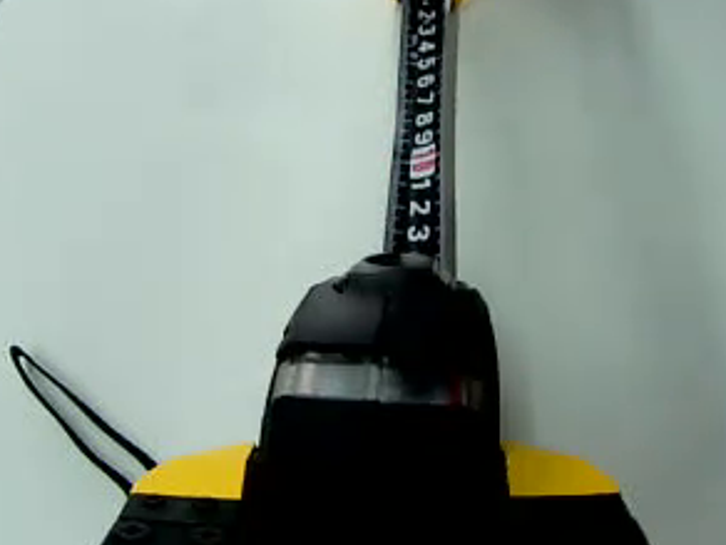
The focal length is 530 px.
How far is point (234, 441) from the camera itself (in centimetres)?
16.6

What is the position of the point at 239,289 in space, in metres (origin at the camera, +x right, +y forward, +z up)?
(-0.044, 0.186, -0.007)

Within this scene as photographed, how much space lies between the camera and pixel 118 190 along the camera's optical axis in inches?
8.25

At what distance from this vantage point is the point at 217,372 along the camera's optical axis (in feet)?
0.577

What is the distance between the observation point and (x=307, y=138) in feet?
0.685

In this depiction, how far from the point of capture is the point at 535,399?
0.161m

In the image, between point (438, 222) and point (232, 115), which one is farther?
point (232, 115)

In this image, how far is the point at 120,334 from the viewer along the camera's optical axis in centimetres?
18.4

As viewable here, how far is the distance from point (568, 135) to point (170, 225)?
0.540ft

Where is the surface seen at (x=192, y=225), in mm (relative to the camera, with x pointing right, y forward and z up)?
(-67, 199, 17)

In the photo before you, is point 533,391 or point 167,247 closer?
point 533,391

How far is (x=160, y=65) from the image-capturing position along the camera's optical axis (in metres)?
0.237

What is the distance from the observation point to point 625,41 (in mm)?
215

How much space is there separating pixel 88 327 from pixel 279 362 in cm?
13.2

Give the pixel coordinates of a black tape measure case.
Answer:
(376,429)

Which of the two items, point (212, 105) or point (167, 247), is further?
point (212, 105)

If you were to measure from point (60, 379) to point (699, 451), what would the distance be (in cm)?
23.4

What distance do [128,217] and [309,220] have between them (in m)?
0.079
